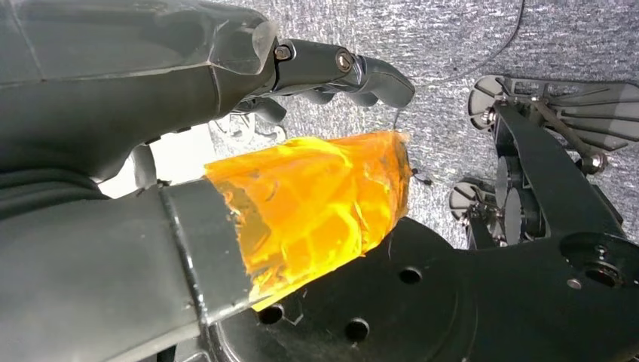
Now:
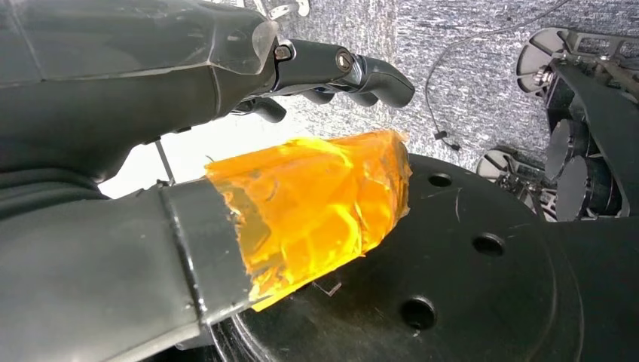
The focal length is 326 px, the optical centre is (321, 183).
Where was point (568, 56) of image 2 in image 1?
[507, 98]
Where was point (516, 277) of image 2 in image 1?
[428, 298]
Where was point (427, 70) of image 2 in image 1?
[393, 115]
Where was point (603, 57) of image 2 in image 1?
[533, 98]
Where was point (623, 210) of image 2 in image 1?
[547, 232]
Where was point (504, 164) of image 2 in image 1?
[472, 194]
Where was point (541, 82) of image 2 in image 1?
[488, 121]
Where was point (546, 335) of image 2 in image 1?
[447, 337]
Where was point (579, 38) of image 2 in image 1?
[513, 83]
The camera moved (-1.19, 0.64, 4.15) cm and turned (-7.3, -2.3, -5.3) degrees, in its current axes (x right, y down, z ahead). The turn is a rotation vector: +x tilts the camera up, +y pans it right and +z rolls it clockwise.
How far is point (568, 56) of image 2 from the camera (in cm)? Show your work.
In image 1: (507, 98)
Lens distortion: small
Corrected for the turn = (507, 98) rotated by (7.3, 2.3, 5.3) degrees = (542, 69)
Parallax in x = 542 − 568 = -26 px
Pixels from centre = 542 − 321 = 221 px
Depth = (focal length × move right − pixels from centre × move ahead) ÷ parallax = (326 × (-1.19) − 221 × 4.15) ÷ (-26) = (-387.94 − 917.15) ÷ (-26) = -1305.09 ÷ (-26) = 50.2 cm
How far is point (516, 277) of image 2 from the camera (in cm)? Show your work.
In image 1: (428, 298)
Lens distortion: small
Corrected for the turn = (428, 298) rotated by (7.3, 2.3, 5.3) degrees = (429, 264)
Parallax in x = 429 − 516 = -87 px
Pixels from centre = 429 − 321 = 108 px
Depth = (focal length × move right − pixels from centre × move ahead) ÷ parallax = (326 × (-1.19) − 108 × 4.15) ÷ (-87) = (-387.94 − 448.2) ÷ (-87) = -836.14 ÷ (-87) = 9.6 cm
